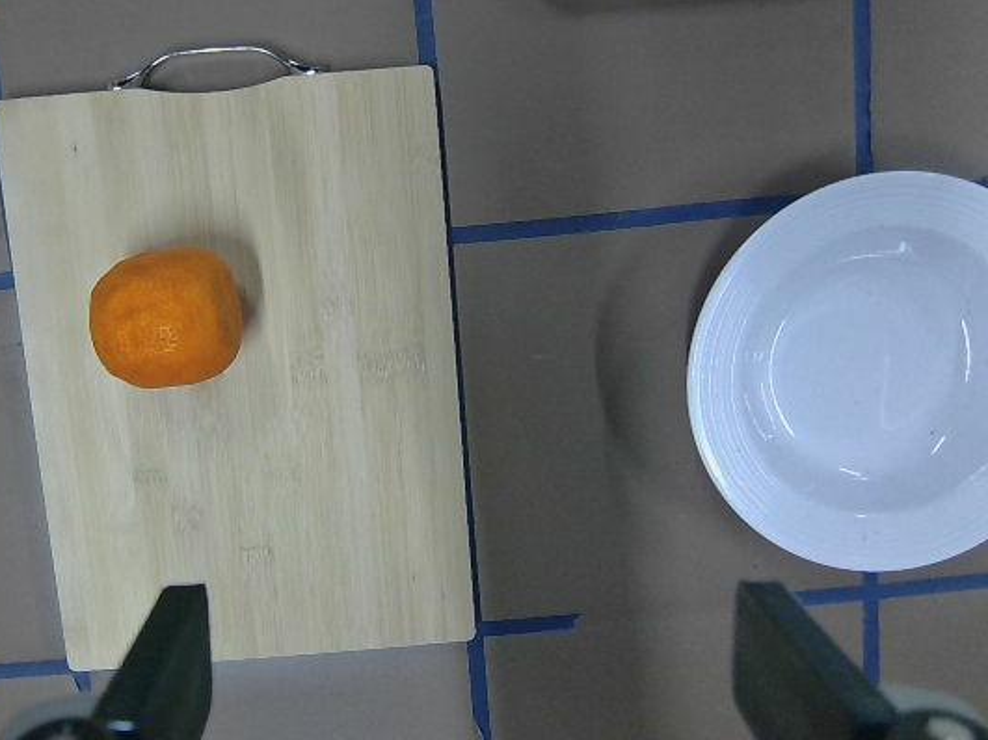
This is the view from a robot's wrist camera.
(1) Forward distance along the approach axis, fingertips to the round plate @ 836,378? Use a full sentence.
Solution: Along the tool axis, the round plate @ 836,378 sits beyond the tool tip by 34.0 cm.
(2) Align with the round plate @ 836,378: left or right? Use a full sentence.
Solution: Relative to the end effector, the round plate @ 836,378 falls on the right.
